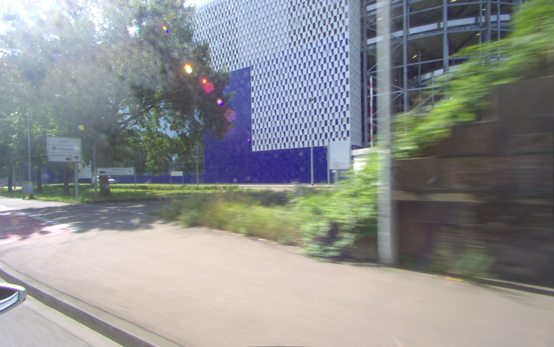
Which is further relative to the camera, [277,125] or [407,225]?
[277,125]

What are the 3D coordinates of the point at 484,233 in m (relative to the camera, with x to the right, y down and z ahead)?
(2.65, 0.67, 3.62)

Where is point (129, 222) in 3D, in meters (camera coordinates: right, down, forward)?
(-4.64, 1.32, 8.86)

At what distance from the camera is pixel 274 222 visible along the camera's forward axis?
19.1ft

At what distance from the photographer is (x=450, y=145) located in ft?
12.8

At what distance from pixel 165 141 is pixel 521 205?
1040 inches

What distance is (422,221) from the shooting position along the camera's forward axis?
3.98 metres

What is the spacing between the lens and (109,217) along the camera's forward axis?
10.1 meters

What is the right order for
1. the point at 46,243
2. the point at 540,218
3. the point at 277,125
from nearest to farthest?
the point at 540,218, the point at 46,243, the point at 277,125

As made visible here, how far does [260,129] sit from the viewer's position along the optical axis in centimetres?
4138

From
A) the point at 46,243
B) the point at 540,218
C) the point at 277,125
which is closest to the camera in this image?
the point at 540,218

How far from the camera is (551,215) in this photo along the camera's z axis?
3.29 metres

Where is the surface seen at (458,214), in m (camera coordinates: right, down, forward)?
(2.42, 0.46, 3.79)

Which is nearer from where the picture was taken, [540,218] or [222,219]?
[540,218]

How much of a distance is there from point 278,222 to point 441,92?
3.64 m

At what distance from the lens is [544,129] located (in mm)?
3387

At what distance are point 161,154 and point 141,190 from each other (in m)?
8.97

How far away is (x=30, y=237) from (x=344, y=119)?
31902mm

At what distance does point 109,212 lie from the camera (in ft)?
37.7

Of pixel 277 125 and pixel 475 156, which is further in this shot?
pixel 277 125

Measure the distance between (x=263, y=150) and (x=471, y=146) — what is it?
3774 centimetres

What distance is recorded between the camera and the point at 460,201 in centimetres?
379

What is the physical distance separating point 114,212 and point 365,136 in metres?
33.1
